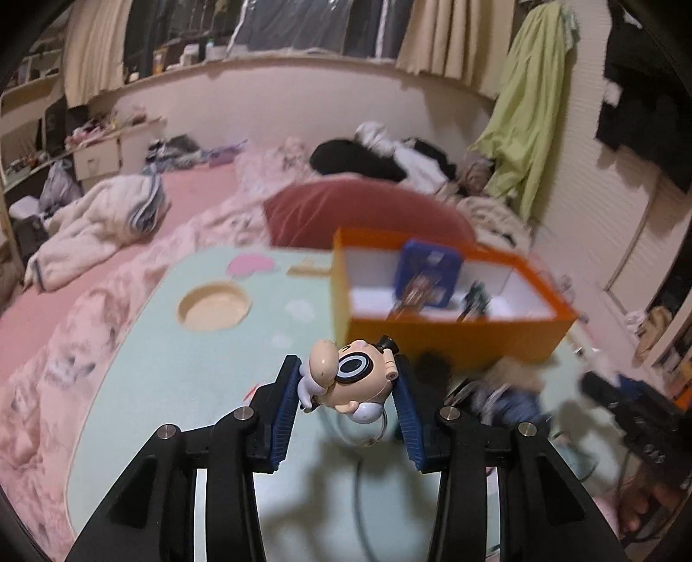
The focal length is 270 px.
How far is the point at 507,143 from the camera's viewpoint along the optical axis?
0.773 metres

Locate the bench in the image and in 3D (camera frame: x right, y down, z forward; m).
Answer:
(181, 381), at (-0.124, 0.066, 0.167)

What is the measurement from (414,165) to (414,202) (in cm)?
73.7

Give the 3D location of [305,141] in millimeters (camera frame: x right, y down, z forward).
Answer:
(-207, -787, 1196)

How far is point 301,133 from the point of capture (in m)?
1.170

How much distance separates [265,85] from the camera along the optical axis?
3.227ft

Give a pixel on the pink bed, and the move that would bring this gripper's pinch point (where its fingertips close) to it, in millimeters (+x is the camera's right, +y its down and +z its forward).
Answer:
(190,185), offset (-649, -490, 780)

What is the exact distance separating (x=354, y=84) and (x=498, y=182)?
32.44 inches

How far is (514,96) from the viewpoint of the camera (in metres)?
0.672

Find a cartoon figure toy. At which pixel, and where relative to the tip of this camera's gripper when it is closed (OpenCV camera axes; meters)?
[346, 376], offset (0.001, -0.004, -0.032)

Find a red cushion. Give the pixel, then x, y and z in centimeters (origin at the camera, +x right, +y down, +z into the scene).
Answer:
(363, 212), at (2.5, -11.4, 35.7)

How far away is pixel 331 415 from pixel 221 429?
0.117 m

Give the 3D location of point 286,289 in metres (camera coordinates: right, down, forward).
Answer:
(-0.062, -0.005, 0.273)

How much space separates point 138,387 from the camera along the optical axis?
150 mm

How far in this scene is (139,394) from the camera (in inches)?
5.77

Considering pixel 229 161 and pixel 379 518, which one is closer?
pixel 379 518

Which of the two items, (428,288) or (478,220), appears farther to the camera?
(478,220)

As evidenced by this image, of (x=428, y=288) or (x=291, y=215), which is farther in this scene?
(x=291, y=215)

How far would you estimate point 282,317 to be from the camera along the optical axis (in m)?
0.240

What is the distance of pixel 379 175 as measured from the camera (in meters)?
0.970

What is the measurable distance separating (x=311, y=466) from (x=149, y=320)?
197mm
